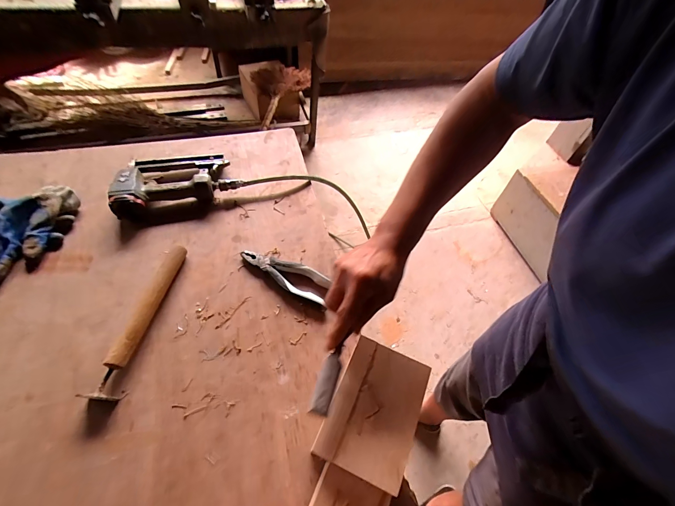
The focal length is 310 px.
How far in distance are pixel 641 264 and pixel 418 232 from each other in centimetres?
23.9

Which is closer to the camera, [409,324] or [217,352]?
[217,352]

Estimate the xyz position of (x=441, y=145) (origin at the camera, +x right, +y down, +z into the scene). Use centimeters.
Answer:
(13.1, -13.5, 39.5)

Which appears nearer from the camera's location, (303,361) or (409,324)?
(303,361)

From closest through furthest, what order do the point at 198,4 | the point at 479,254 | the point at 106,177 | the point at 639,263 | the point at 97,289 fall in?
the point at 639,263
the point at 97,289
the point at 106,177
the point at 198,4
the point at 479,254

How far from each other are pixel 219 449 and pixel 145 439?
0.348 ft

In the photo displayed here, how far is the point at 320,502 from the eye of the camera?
0.36 metres

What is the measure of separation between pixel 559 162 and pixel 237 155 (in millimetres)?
1849

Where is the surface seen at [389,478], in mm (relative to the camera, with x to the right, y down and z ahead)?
(58, 252, 351)

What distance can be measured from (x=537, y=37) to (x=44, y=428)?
2.540 feet

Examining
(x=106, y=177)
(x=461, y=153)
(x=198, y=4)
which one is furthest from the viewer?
(x=198, y=4)

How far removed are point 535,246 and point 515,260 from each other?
127 mm

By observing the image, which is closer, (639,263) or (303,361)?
(639,263)

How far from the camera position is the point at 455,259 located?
1.70 meters

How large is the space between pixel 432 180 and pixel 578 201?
0.16 m

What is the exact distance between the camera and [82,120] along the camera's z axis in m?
2.16

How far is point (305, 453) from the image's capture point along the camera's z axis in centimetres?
44.7

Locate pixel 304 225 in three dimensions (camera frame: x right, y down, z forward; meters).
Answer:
(-0.071, -0.058, 0.671)

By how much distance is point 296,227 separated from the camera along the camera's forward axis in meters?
0.67

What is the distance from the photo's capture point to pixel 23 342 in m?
0.52

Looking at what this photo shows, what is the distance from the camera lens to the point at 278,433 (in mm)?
459

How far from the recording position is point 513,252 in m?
1.81

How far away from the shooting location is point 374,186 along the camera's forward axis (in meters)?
2.09
